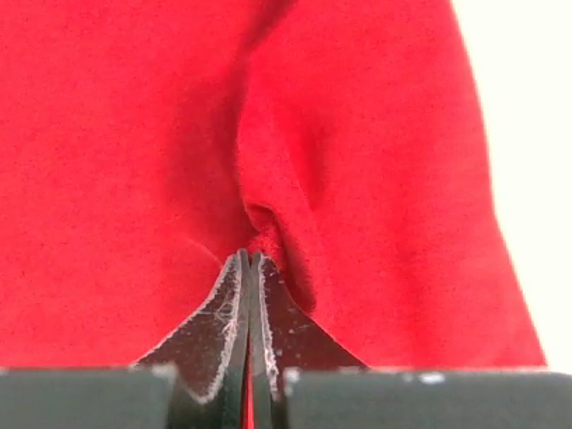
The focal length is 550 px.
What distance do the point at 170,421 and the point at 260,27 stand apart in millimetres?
140

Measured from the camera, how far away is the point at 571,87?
0.661 ft

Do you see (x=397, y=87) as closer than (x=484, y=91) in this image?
Yes

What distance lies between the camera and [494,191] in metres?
0.199

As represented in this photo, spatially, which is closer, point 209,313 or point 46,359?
point 209,313

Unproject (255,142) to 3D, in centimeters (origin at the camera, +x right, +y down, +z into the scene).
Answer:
(-0.9, -2.2, 16.4)

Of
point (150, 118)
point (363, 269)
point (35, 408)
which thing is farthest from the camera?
point (363, 269)

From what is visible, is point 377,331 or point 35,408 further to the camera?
point 377,331

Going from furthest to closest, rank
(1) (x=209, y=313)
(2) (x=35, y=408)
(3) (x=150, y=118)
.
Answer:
(3) (x=150, y=118)
(1) (x=209, y=313)
(2) (x=35, y=408)

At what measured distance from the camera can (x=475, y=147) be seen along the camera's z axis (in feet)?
0.574

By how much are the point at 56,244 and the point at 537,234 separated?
0.560ft

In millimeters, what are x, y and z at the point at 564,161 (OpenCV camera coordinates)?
(103, -20, 208)

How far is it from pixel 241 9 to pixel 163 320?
96mm

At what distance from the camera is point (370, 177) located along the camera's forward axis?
17.3 centimetres

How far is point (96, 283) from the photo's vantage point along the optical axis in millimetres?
161

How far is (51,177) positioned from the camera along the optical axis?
0.152 meters

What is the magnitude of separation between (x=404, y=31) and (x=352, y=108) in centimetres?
2.7

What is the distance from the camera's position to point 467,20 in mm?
181

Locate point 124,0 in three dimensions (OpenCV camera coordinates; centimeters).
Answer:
(-4.5, -5.9, 14.7)

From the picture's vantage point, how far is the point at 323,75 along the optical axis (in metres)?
0.162

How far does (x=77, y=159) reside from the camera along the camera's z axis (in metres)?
0.153

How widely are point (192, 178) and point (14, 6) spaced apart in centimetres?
6.7

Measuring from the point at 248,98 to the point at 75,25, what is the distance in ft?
0.172
